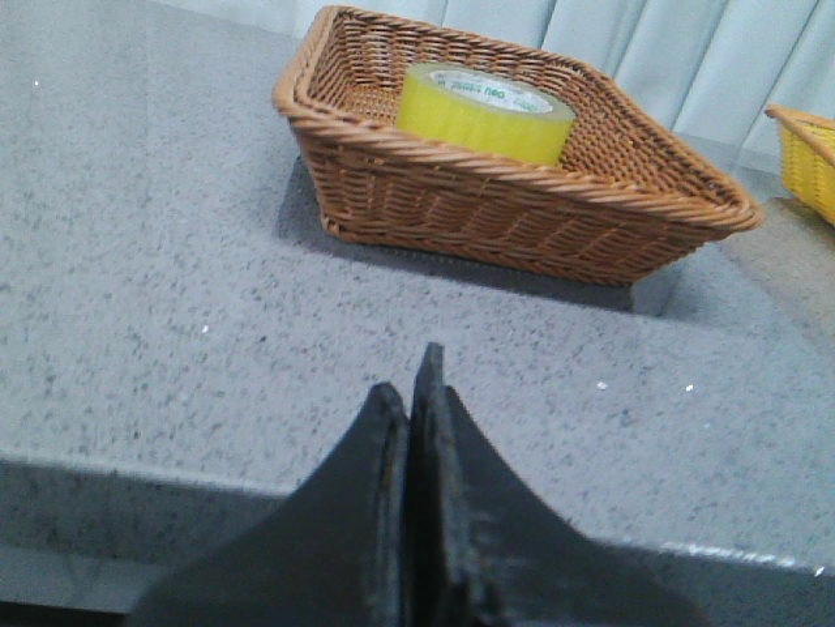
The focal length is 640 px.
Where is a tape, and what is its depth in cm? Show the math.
Location: (483, 111)
Opposite edges: (402, 92), (568, 133)
Size in the image = √((568 - 402)² + (133 - 92)²) = 171 px
True size ≈ 10.5 cm
Depth = focal length × true size / size in the image = 640 × 10.5 / 171 = 39.3 cm
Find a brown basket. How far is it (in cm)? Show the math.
Location: (630, 201)
Opposite edges: (278, 109), (759, 210)
Size in the image = √((759 - 278)² + (210 - 109)²) = 491 px
True size ≈ 23.1 cm
Depth = focal length × true size / size in the image = 640 × 23.1 / 491 = 30.1 cm
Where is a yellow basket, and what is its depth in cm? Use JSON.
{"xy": [806, 136], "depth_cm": 55.3}
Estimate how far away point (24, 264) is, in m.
0.24
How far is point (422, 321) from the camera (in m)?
0.28
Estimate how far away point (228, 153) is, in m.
0.39
